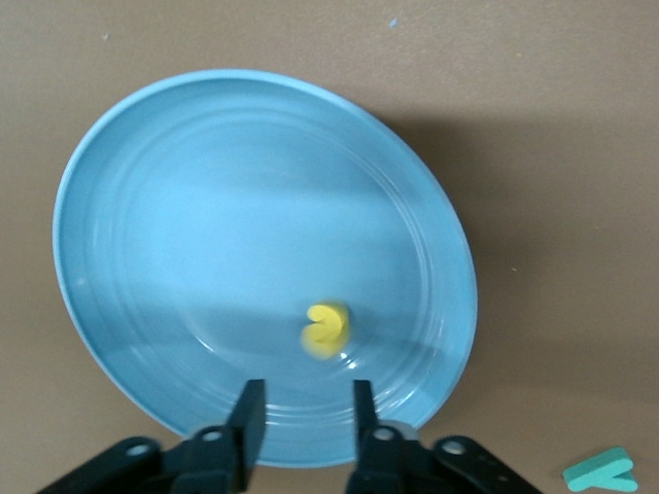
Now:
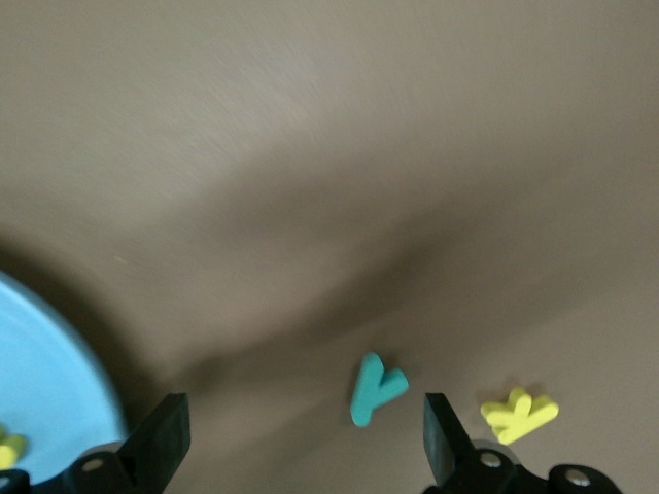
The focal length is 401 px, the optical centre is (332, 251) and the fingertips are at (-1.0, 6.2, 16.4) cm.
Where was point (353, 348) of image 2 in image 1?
[621, 432]
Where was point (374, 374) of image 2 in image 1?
[619, 467]
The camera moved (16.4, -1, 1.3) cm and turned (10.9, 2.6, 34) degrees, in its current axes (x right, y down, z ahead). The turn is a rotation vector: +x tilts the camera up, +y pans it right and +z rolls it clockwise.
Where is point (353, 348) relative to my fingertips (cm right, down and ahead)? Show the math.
Same point in image 1: (621, 432)
Lens distortion: small
Corrected for the turn = (621, 432) rotated by (-10.9, -2.6, -34) degrees = (686, 317)
Shift in x = 686 − 353 = 333 px
Pixels from centre = 686 − 332 = 354 px
Depth = (focal length × move right − pixels from centre × move ahead) ÷ shift = (401 × 16.4 − 354 × 1.3) ÷ 333 = (6576.4 − 460.2) ÷ 333 = 6116.2 ÷ 333 = 18.4 cm
Right of the camera = (x − centre x) × depth ÷ focal length = (353 − 332) × 18.4 ÷ 401 = 1.0 cm
Down from the camera = (y − centre y) × depth ÷ focal length = (348 − 251) × 18.4 ÷ 401 = 4.5 cm
From the fingertips = (right, down, depth) − fingertips = (1.0, 4.5, 18.4) − (-1.0, 6.2, 16.4) = (2.0, -1.7, 2.0) cm
Between the fingers? no
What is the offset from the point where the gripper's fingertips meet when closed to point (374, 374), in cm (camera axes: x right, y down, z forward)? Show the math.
Same point in image 1: (619, 467)
Lens distortion: small
Corrected for the turn = (619, 467) rotated by (-10.9, -2.6, -34) degrees = (710, 349)
Shift in x = 710 − 374 = 336 px
Pixels from centre = 710 − 332 = 378 px
Depth = (focal length × move right − pixels from centre × move ahead) ÷ shift = (401 × 16.4 − 378 × 1.3) ÷ 336 = (6576.4 − 491.4) ÷ 336 = 6085 ÷ 336 = 18.1 cm
Right of the camera = (x − centre x) × depth ÷ focal length = (374 − 332) × 18.1 ÷ 401 = 1.9 cm
Down from the camera = (y − centre y) × depth ÷ focal length = (374 − 251) × 18.1 ÷ 401 = 5.6 cm
From the fingertips = (right, down, depth) − fingertips = (1.9, 5.6, 18.1) − (-1.0, 6.2, 16.4) = (2.9, -0.6, 1.7) cm
Between the fingers? no
